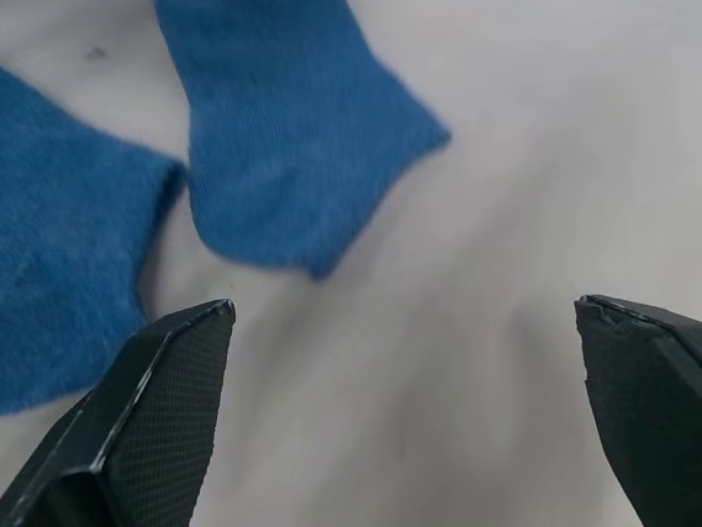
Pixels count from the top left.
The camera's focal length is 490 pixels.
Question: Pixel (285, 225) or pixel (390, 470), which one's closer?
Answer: pixel (390, 470)

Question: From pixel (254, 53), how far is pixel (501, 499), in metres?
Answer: about 0.165 m

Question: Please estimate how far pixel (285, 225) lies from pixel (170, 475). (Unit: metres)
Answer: about 0.089 m

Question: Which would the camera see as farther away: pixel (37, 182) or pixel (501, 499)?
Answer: pixel (37, 182)

